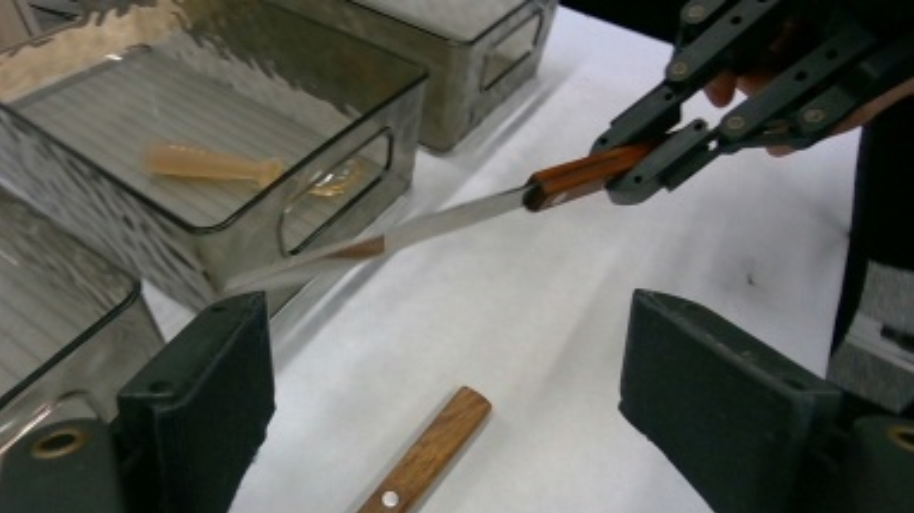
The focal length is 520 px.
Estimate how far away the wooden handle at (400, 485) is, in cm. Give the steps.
True size ≈ 1.4 cm
Edge pixels: (387, 475), (417, 499)
Size in pixels = √((417 − 387)² + (499 − 475)²) = 38 px
Depth = focal length × true size / size in pixels = 520 × 1.4 / 38 = 19.2 cm
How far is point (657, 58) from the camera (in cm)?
44.3
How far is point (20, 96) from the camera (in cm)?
34.2
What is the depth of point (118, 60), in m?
0.381
